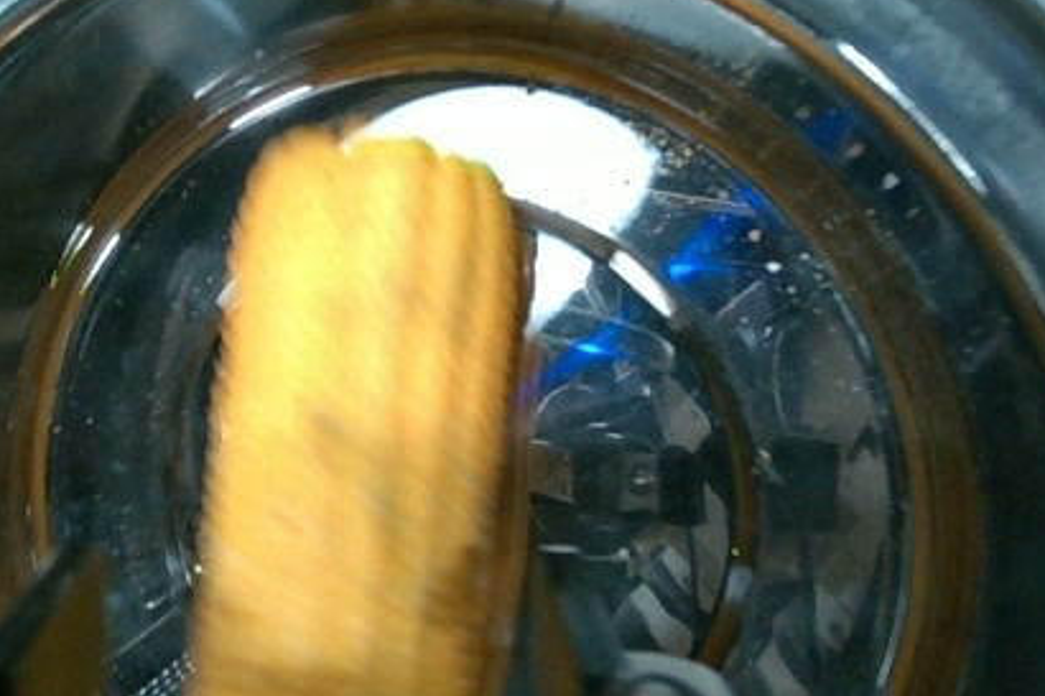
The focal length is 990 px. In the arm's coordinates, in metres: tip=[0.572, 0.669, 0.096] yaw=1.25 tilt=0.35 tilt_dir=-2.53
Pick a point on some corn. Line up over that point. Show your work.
Corn: at (353, 559)
Spot straight below the gripper: (326, 592)
Gap right in the picture ≈ 0.009 m
Gap up in the picture ≈ 0.008 m
Picture right, in the arm's axes = (cos(yaw), sin(yaw)) = (cos(1.25), sin(1.25)) = (0.315, 0.949)
Picture up, in the arm's axes = (-sin(yaw), cos(yaw)) = (-0.949, 0.315)
Move = gap right * picture right + gap up * picture up = 0.009 * (0.315, 0.949) + 0.008 * (-0.949, 0.315) = (-0.005, 0.011) m
Target = tip + move = (0.572, 0.669) + (-0.005, 0.011) = (0.567, 0.680) m
Length of the move = sqrt((-0.005)^2 + 0.011^2) = 0.012 m
Lined up already (within 0.02 m)? 0.012 < 0.02, so yes
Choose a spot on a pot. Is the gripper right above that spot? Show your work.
Pot: at (862, 215)
Spot straight below the gripper: (326, 592)
Gap right in the picture ≈ 0.086 m
Gap up in the picture ≈ 0.059 m
Picture right, in the arm's axes = (cos(yaw), sin(yaw)) = (cos(1.25), sin(1.25)) = (0.315, 0.949)
Picture up, in the arm's axes = (-sin(yaw), cos(yaw)) = (-0.949, 0.315)
Move = gap right * picture right + gap up * picture up = 0.086 * (0.315, 0.949) + 0.059 * (-0.949, 0.315) = (-0.029, 0.100) m
Target = tip + move = (0.572, 0.669) + (-0.029, 0.100) = (0.543, 0.769) m
Length of the move = sqrt((-0.029)^2 + 0.100^2) = 0.104 m
Lined up (within 0.02 m)? 0.104 >= 0.02, so no
